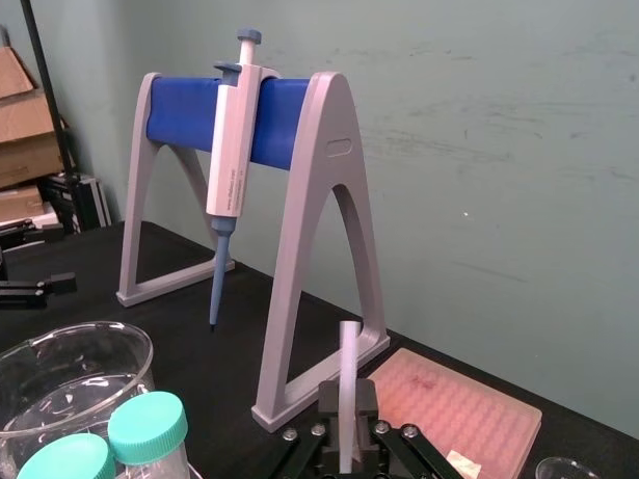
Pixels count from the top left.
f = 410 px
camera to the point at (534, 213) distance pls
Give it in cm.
About 58.3 centimetres
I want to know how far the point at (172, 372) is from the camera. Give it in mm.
About 401 millimetres
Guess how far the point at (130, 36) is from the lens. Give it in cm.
About 115.7 centimetres
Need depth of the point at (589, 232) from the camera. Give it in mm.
About 543 millimetres
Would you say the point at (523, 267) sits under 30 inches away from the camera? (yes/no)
Yes
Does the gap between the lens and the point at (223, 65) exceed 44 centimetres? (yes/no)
No
